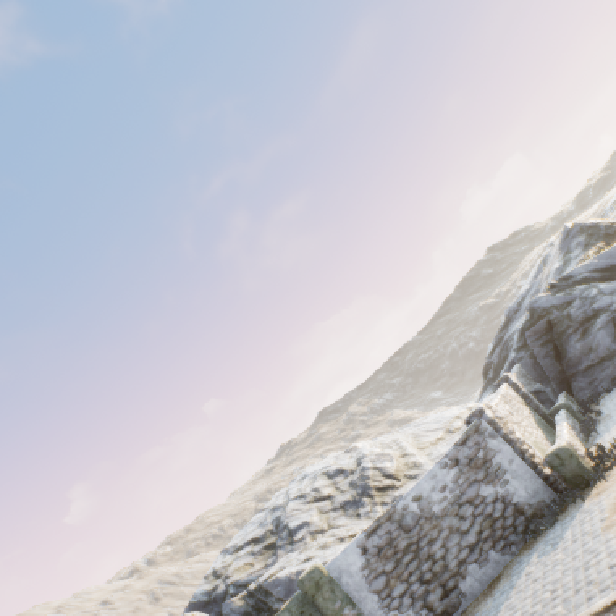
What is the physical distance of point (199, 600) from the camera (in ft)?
61.4

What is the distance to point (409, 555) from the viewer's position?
37.9 ft

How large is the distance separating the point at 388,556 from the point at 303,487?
12.9m

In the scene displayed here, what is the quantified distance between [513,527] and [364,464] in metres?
9.95

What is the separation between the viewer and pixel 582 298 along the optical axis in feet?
65.6

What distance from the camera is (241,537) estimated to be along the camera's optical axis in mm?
23217

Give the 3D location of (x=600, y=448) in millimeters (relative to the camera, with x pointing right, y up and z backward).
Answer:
(8015, -3848, -12918)

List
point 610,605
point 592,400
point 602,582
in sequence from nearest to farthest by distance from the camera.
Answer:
point 610,605 → point 602,582 → point 592,400

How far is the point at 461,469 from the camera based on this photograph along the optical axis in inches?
486

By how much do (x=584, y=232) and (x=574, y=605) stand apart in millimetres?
24363

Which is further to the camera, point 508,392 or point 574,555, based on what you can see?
point 508,392

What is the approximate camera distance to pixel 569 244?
1063 inches

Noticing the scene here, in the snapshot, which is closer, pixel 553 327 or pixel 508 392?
pixel 508 392

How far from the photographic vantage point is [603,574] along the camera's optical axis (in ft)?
24.5

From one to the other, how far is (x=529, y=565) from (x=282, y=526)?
1190 cm

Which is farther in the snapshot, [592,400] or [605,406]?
[592,400]

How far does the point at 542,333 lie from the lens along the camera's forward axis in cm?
2137

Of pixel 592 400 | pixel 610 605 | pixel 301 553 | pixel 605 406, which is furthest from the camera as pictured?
pixel 592 400

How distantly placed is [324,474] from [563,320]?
40.6ft

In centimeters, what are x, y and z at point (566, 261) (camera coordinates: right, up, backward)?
(1329, 228, -2579)

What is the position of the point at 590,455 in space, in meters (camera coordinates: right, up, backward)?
(7.82, -4.06, -13.03)

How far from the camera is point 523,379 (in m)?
21.4

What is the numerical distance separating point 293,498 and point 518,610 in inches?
566
